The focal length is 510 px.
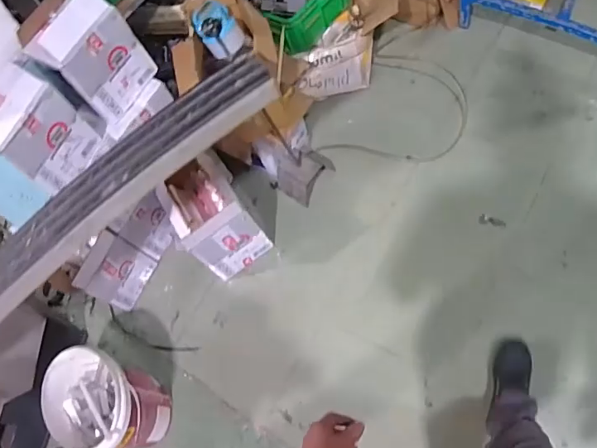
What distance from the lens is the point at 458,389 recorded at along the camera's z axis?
1.38 m

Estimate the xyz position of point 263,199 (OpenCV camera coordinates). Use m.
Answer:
(-0.126, -0.086, 1.809)

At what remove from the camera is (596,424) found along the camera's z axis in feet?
4.00

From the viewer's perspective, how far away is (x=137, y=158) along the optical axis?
33.14 inches

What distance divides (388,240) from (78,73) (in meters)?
1.08

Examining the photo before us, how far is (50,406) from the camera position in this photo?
132.1 cm

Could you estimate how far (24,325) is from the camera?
1337 mm

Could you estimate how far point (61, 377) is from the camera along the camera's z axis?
138.5 centimetres

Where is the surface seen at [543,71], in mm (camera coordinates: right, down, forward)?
(906, -588, 1709)

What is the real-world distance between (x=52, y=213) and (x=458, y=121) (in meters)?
1.39

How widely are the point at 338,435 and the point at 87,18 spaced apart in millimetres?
1097

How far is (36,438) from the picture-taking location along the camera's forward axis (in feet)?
5.16

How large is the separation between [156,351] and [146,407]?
0.966 feet

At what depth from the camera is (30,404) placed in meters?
1.54

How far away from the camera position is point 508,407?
42.45 inches

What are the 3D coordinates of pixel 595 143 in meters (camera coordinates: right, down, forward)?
(1.025, -0.288, 1.547)
